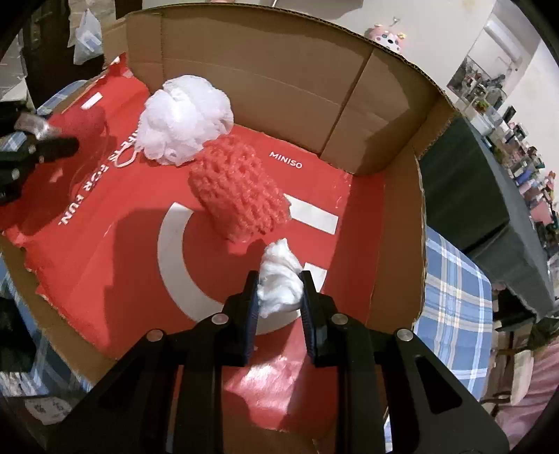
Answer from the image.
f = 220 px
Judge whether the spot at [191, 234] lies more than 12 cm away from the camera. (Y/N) Y.
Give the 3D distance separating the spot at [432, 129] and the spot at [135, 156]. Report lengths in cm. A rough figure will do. 27 cm.
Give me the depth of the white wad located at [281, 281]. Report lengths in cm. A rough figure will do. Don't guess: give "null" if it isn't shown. 10 cm.
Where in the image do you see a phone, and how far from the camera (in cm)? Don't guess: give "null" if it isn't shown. null
